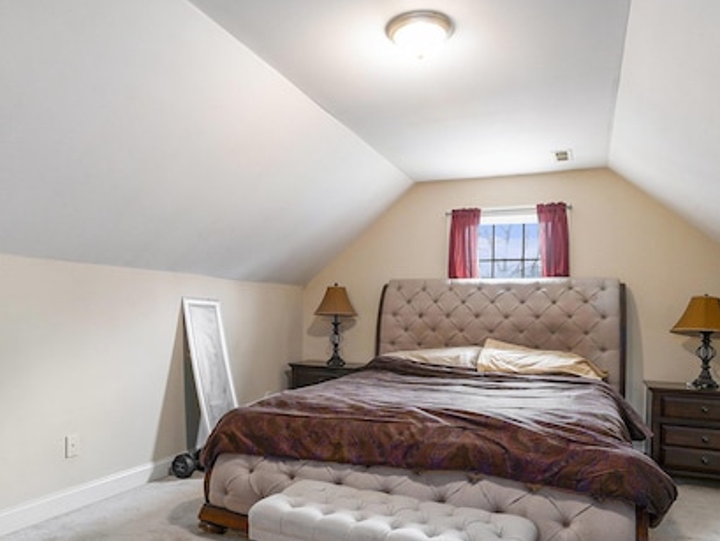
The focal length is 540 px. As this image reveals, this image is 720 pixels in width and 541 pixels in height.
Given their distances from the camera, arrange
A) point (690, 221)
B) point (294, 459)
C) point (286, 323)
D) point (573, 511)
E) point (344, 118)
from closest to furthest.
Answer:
point (573, 511), point (294, 459), point (344, 118), point (690, 221), point (286, 323)

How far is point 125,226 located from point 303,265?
2180mm

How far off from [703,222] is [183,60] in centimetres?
363

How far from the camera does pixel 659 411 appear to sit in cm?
372

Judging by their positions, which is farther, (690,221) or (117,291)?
(690,221)

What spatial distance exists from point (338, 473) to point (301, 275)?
306cm

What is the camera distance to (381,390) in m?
3.28

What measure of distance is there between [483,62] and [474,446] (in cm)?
184

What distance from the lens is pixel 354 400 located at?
9.21 feet

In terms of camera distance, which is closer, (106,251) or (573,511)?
(573,511)

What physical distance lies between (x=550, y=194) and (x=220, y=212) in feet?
9.29

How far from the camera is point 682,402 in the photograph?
3667 mm

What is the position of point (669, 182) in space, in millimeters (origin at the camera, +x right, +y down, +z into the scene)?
(2047, -573, 3643)

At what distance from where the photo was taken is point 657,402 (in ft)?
12.2

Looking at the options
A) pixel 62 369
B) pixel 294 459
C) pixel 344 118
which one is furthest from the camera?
pixel 344 118

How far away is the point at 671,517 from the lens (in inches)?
119

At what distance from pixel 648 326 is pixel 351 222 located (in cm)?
263

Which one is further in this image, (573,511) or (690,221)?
(690,221)

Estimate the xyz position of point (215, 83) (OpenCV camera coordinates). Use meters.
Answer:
(-0.71, -0.90, 2.67)

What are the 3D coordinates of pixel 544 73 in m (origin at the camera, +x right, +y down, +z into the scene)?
(0.95, -1.00, 2.85)

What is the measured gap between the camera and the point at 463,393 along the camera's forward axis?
128 inches

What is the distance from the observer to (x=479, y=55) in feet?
8.75

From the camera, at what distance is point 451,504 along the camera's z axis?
2.18 meters
